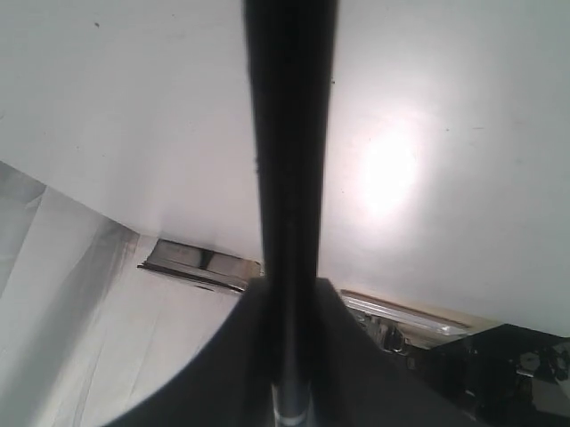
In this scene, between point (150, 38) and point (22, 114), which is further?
point (22, 114)

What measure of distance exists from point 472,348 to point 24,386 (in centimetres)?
95.2

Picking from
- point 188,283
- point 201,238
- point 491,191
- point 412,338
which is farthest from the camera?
point 412,338

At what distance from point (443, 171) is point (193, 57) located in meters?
0.145

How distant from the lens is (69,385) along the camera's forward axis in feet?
2.912

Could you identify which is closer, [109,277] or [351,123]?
[351,123]

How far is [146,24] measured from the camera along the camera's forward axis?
0.191 metres

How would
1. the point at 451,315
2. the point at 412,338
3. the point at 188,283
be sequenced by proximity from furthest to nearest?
the point at 412,338 → the point at 188,283 → the point at 451,315

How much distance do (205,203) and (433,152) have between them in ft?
0.962

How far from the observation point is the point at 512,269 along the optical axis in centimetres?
39.7

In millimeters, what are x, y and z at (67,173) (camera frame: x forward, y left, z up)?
(530, 260, 23)

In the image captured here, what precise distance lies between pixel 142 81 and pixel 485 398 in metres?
1.105

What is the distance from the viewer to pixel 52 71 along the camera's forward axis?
0.263m

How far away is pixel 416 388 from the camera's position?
69mm

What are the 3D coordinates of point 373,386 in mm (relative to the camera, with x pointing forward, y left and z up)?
(69, -14, -30)

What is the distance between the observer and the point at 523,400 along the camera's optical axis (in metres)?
0.981

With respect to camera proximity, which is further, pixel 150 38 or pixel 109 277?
pixel 109 277

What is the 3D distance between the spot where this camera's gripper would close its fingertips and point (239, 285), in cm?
72.2

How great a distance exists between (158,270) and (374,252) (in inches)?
20.68

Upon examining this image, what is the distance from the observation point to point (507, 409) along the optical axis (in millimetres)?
997

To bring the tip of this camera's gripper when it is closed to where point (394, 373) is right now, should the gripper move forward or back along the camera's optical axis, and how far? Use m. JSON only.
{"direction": "back", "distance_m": 0.046}

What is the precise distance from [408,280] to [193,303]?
953 mm

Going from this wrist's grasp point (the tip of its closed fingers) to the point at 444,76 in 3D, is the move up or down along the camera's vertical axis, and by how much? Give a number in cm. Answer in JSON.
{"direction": "up", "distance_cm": 7.7}

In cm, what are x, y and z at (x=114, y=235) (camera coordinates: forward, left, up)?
(94.2, 36.3, -9.0)

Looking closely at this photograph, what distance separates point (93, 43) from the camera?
0.218 metres

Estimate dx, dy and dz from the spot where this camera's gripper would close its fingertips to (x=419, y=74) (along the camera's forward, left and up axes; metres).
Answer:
(0.052, -0.051, 0.078)

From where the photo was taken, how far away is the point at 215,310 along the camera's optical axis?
1.581 m
